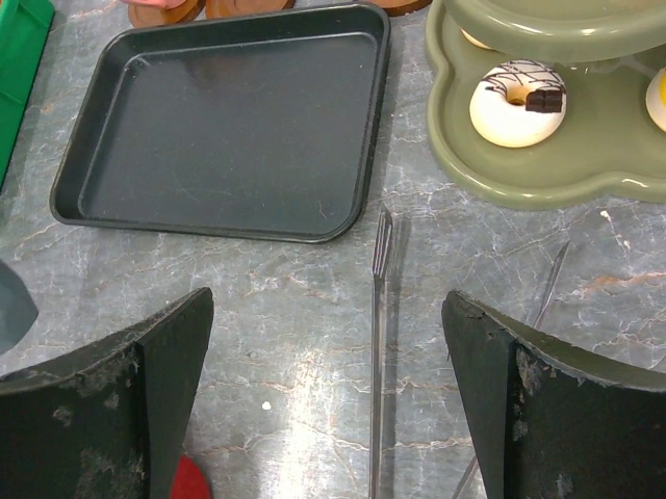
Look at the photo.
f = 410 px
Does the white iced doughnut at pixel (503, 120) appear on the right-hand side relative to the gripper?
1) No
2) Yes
2)
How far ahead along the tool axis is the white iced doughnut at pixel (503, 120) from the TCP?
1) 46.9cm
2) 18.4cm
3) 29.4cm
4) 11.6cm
2)
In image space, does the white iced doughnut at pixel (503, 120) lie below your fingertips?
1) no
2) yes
1)
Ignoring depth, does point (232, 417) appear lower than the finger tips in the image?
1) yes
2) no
1)
